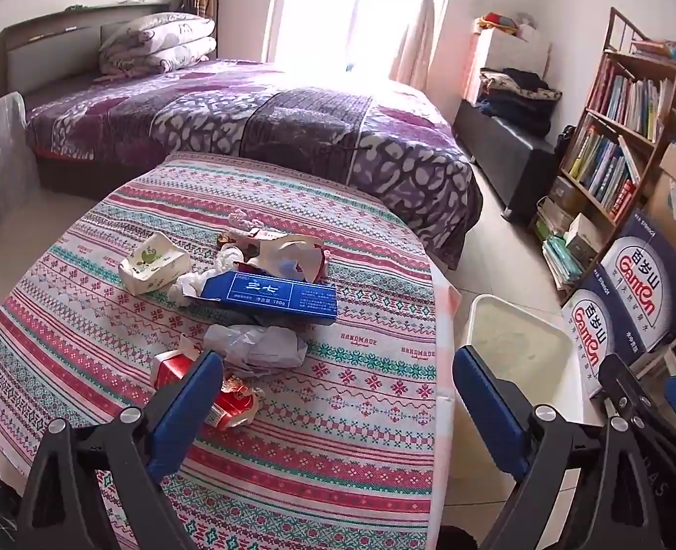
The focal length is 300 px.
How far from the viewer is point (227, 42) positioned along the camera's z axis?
2.000 m

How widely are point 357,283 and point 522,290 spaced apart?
794 millimetres

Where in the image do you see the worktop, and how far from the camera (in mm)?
[296,436], 243 mm

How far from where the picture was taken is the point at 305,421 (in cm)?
25.5

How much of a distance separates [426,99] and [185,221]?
4.752ft

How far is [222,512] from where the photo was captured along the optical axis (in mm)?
177

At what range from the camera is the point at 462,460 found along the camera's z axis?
380mm

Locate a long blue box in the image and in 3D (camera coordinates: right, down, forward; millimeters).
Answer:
(270, 297), at (-63, 21, 273)

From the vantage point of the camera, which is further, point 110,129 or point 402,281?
point 110,129

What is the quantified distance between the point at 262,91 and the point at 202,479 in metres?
0.961

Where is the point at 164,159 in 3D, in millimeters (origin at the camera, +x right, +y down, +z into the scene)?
(-457, -302, 656)

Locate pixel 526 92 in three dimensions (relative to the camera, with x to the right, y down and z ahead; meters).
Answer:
(1.156, -1.110, 1.321)

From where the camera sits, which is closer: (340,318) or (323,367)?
(323,367)

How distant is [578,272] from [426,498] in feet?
3.219

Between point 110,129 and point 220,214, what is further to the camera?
point 110,129

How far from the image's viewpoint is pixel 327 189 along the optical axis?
0.566 meters

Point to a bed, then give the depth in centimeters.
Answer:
[257,118], 61.0 centimeters

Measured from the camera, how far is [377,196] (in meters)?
0.629

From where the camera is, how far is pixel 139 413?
0.215 feet

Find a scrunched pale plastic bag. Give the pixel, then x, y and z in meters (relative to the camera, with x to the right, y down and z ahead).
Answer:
(257, 345), at (-0.071, 0.062, 0.253)

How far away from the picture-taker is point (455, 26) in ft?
5.439
